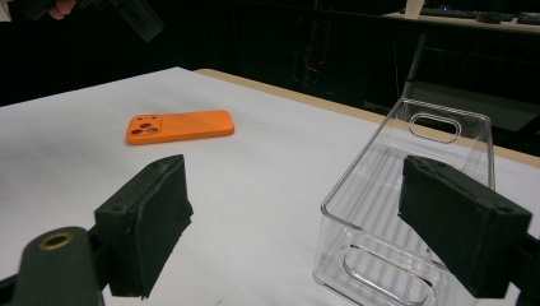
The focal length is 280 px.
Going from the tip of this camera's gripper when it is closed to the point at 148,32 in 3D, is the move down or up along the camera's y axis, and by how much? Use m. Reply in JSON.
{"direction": "up", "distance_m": 0.136}

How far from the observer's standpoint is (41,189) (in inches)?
11.71

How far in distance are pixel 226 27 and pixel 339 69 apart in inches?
33.42

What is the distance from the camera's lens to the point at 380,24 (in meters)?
1.039

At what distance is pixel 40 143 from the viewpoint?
377 millimetres

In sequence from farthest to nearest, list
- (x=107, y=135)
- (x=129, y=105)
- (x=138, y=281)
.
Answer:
(x=129, y=105)
(x=107, y=135)
(x=138, y=281)

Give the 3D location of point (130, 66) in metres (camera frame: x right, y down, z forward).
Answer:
(-0.632, -0.390, 1.254)

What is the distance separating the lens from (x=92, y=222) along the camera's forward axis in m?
0.260

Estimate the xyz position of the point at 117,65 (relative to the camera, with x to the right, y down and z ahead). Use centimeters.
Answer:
(-65.6, -37.6, 119.1)

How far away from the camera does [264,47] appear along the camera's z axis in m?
1.655

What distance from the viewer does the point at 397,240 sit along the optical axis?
0.823 feet

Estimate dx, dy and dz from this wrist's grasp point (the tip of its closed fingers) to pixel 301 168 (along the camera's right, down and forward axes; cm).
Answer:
(3.1, 1.4, 23.5)

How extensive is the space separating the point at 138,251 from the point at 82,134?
0.419 m

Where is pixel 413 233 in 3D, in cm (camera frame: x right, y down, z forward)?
(13.5, 7.6, 25.8)

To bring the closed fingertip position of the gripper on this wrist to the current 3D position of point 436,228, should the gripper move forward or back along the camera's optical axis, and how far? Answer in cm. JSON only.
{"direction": "back", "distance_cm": 2.9}

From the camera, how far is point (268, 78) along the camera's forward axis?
5.783 feet

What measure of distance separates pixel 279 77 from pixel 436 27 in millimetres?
954

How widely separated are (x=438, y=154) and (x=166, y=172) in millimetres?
383

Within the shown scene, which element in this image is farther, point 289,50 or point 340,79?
point 340,79

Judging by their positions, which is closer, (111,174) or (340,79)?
(111,174)

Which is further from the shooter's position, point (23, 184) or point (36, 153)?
point (36, 153)

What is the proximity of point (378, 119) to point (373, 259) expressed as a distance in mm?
362

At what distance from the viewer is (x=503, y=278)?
0.068 meters

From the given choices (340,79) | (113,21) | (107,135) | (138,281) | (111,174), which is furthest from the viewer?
(340,79)

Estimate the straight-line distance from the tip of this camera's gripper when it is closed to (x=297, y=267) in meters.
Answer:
0.145

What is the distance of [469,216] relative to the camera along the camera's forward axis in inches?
2.81

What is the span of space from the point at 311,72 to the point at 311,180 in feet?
6.207
